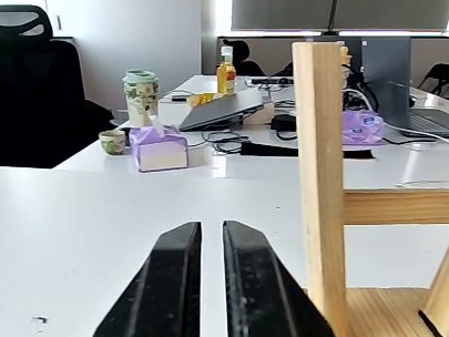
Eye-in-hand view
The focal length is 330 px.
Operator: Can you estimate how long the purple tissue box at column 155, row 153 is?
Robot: About 4.0 inches
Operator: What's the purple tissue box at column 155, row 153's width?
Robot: About 2.8 inches
